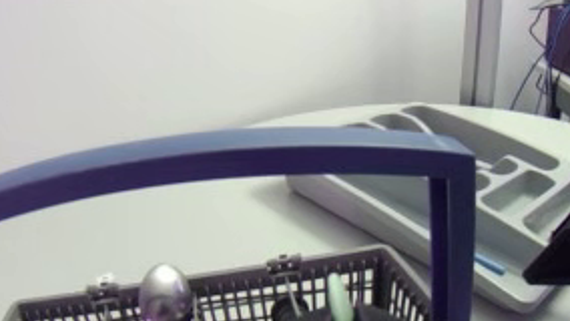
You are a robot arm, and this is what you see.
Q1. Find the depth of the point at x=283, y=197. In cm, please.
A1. 55.3 cm

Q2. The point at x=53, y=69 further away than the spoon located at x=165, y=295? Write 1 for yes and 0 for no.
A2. 1

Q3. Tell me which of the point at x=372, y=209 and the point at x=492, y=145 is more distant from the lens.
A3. The point at x=492, y=145

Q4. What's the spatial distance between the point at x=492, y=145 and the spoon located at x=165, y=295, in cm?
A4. 52.2 cm

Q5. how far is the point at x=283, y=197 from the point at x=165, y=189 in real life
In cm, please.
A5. 16.7 cm

